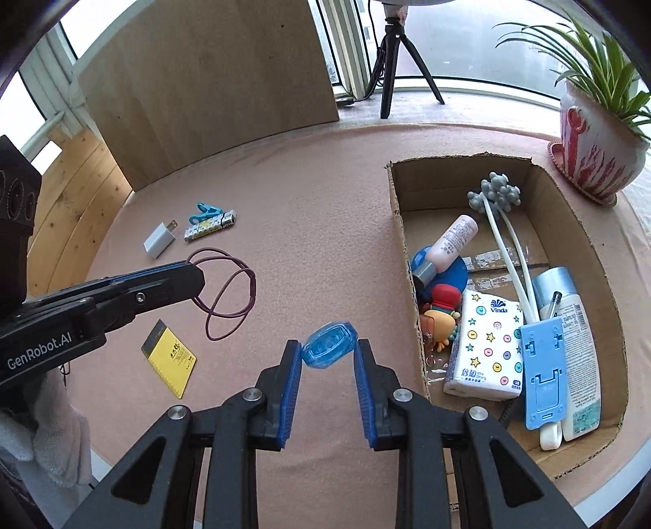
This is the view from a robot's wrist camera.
what's the real distance the spot at (441, 139) to the charger at (160, 240)
(A) 17.3 inches
(B) 30.1 inches
(C) 52.4 inches
(A)
what's the real distance the small toy at (440, 318) to the pink felt worktop at (326, 212)
(A) 3.9 inches
(B) 2.2 inches
(C) 6.7 inches
(C)
what's the real distance the yellow card at (169, 358) to the tissue pack at (486, 342)
(A) 6.9 inches
(B) 4.0 inches
(C) 20.3 inches
(D) 11.8 inches
(D)
what's the real distance the pink tube at (452, 240) to the blue clip at (208, 210)
(A) 11.9 inches
(B) 2.3 inches
(C) 6.9 inches
(D) 4.0 inches
(A)
